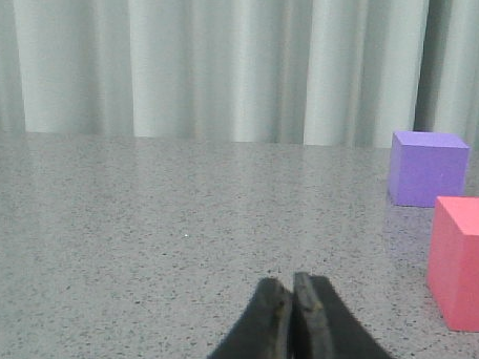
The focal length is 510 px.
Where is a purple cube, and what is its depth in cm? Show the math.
Position in the image: (429, 162)
Edge pixels: (426, 205), (431, 132)
Apparent span = √((431 - 426)² + (205 - 132)²) = 73 px
Physical span ≈ 7.3 cm
Depth = focal length × physical span / apparent span = 510 × 7.3 / 73 = 51.0 cm
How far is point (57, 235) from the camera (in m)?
0.40
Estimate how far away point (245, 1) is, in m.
0.65
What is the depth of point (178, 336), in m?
0.28
